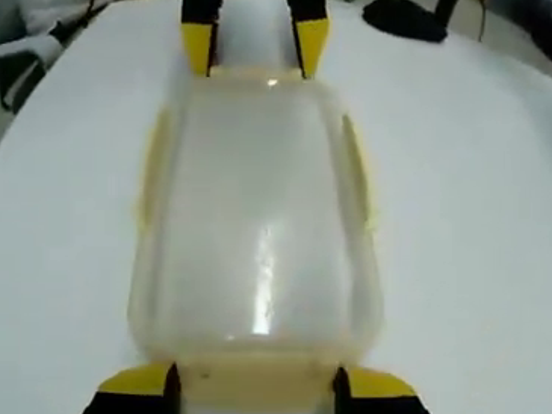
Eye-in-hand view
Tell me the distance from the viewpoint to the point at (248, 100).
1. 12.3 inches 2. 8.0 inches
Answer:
2.
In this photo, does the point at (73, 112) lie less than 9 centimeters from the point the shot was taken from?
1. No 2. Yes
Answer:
1.
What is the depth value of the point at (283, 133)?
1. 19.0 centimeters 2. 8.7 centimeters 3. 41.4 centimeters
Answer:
1.
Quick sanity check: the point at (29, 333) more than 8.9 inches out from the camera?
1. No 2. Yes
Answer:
1.
